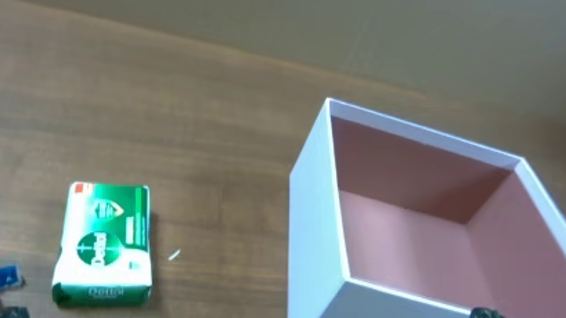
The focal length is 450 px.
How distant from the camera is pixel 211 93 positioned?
0.51m

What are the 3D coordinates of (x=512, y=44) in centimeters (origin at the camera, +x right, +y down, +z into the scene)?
(33.1, -16.5, 67.8)

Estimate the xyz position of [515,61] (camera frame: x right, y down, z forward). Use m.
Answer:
(0.344, -0.145, 0.697)

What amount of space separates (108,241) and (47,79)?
235 mm

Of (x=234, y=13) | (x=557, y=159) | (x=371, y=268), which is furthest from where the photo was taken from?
(x=557, y=159)

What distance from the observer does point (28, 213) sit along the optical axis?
1.000 feet

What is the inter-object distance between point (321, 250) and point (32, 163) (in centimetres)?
23.6

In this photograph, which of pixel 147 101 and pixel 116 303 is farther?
pixel 147 101

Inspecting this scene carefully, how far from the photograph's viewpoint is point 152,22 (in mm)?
577

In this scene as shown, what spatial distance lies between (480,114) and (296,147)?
1.246 ft

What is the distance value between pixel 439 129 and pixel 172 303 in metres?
0.46

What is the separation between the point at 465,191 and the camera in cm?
43.6

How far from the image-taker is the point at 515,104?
75.1 centimetres

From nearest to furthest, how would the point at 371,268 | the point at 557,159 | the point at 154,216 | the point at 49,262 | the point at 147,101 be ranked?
the point at 49,262 → the point at 154,216 → the point at 371,268 → the point at 147,101 → the point at 557,159

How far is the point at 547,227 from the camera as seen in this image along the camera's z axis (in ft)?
1.18

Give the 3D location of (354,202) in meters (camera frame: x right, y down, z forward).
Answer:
(0.068, 0.042, 0.436)

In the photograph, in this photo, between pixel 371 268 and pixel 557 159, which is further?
pixel 557 159

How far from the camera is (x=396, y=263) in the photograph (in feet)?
1.28

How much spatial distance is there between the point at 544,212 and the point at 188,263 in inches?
11.09

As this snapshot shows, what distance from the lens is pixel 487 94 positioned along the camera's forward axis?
73.1 cm

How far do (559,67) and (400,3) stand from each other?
11.54 inches

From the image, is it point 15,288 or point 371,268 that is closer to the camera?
point 15,288

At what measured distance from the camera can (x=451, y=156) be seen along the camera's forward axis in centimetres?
41.1
